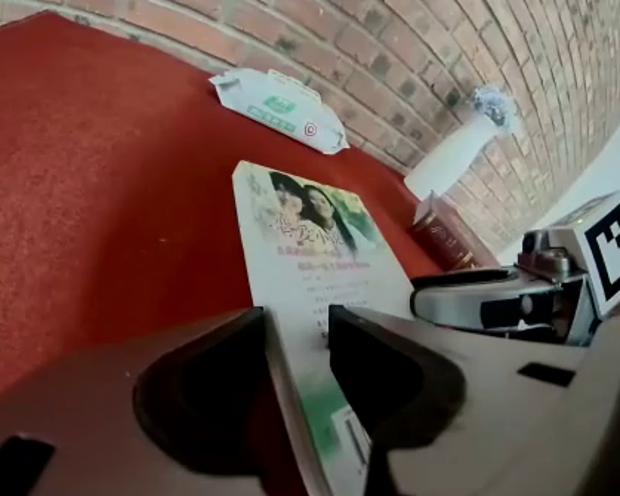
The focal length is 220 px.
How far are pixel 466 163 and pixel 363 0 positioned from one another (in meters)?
0.396

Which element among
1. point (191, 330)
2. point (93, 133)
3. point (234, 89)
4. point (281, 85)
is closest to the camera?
point (191, 330)

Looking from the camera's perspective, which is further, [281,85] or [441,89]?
[441,89]

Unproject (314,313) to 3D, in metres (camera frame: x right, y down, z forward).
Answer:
(0.003, 0.037, 0.127)

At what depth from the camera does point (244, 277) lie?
0.411 ft

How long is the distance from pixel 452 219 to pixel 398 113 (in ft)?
0.866

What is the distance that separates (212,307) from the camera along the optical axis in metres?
0.106

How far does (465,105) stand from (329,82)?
361 mm

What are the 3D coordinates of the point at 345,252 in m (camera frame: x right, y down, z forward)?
(0.025, 0.003, 0.158)

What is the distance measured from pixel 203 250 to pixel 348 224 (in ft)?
0.362

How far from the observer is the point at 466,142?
39.3 centimetres

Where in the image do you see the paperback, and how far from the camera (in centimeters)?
(315,242), 14.8 centimeters

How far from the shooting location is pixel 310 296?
129mm

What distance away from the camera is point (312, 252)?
143mm

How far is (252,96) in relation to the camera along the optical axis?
221mm

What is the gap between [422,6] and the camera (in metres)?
0.233

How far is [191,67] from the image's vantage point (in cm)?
25.0
